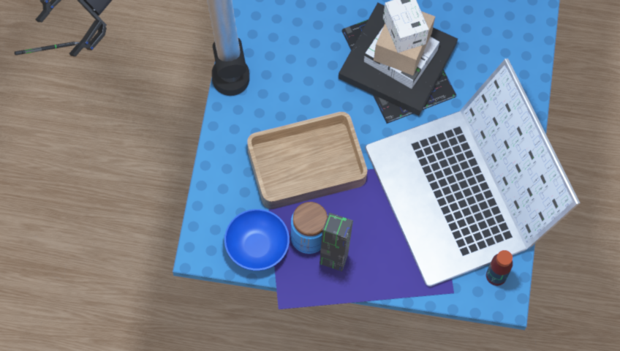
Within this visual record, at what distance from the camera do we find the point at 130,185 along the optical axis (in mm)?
3935

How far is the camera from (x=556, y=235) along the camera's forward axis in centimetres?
390.9

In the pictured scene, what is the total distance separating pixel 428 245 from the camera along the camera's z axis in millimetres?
2918

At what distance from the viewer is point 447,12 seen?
10.279ft

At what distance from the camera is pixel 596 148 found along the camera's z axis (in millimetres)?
4007

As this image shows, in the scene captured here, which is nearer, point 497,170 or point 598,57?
point 497,170

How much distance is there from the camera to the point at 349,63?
3.037 m

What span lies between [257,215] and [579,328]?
125.1 centimetres

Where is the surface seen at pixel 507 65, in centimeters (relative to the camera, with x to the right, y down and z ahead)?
(39.1, -21.8, 286.6)

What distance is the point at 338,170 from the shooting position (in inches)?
117.51

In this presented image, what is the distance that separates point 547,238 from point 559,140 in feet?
0.961

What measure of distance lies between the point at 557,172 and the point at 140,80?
160.3 cm

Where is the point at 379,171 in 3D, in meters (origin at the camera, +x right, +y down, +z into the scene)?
(0.143, -0.008, 2.976)

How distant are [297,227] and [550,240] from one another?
4.195 ft

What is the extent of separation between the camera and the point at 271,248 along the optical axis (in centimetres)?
291.6
